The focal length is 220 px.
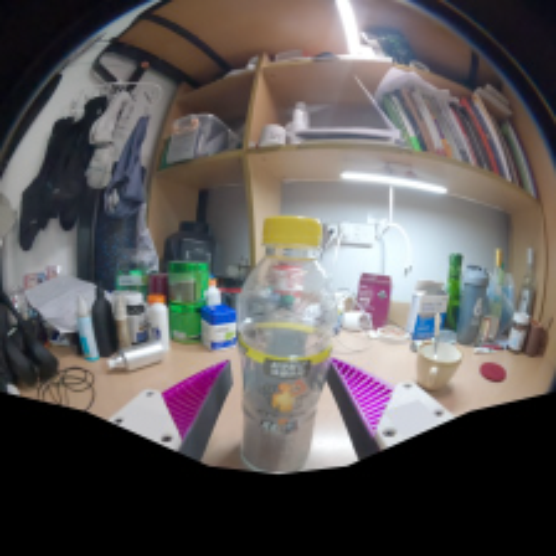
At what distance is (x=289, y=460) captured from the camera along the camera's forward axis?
0.129 metres

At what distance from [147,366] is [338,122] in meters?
0.958

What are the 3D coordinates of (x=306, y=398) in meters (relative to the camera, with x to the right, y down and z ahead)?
(0.018, 0.080, 0.126)

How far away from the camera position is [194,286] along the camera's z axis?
432 millimetres

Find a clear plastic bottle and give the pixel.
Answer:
(289, 336)

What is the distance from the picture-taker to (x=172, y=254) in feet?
2.095

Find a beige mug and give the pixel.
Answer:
(440, 358)

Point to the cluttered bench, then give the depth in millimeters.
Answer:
(112, 393), 204 millimeters

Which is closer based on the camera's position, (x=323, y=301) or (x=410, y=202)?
(x=323, y=301)

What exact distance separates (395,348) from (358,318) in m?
0.156

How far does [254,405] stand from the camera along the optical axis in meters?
0.131

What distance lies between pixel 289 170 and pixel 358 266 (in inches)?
17.25

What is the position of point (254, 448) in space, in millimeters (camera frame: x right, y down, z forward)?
(-20, 139, 133)

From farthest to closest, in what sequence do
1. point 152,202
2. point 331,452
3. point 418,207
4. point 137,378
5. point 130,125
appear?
point 418,207 > point 152,202 > point 130,125 > point 137,378 > point 331,452

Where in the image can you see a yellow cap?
(296,234)

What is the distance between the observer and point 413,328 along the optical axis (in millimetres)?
498

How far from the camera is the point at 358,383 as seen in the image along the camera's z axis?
0.105 m

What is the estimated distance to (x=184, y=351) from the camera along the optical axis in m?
0.399

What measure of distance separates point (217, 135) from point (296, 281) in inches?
26.20

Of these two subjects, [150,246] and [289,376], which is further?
[150,246]

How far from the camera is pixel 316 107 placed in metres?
0.659
